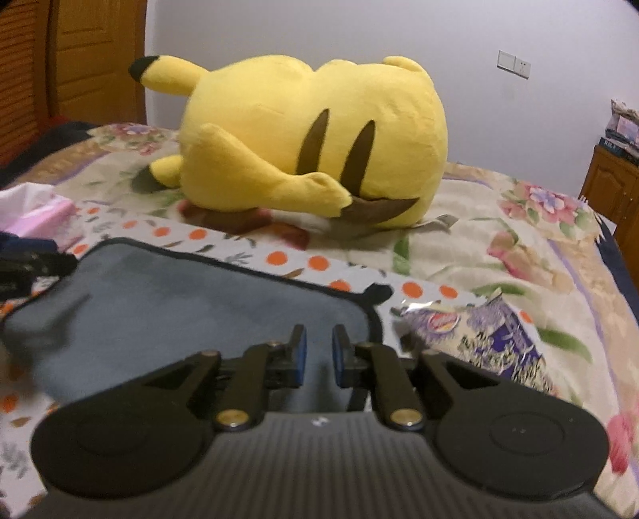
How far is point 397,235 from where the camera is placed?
0.397 meters

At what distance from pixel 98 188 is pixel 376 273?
1.775ft

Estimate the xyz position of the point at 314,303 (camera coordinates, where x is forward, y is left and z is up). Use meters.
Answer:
(0.240, 0.006, -0.035)

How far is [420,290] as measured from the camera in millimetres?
285

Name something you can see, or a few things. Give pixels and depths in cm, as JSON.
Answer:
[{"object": "printed snack packet", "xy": [487, 339], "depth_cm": 19.2}]

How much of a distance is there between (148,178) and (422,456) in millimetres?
539

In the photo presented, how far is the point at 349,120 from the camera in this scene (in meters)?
0.315

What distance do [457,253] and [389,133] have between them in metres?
0.186

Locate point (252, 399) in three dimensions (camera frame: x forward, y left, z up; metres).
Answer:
(0.062, 0.016, -0.032)

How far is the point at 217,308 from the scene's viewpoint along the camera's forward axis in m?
0.222

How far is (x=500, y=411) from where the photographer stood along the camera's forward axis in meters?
0.051

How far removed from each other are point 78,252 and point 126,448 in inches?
13.65

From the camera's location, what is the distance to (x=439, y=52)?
100.9cm

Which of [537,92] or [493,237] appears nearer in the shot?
[493,237]

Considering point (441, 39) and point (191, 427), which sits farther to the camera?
point (441, 39)

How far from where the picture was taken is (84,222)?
1.028ft

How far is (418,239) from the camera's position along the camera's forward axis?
393 mm

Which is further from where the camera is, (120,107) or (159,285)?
(120,107)
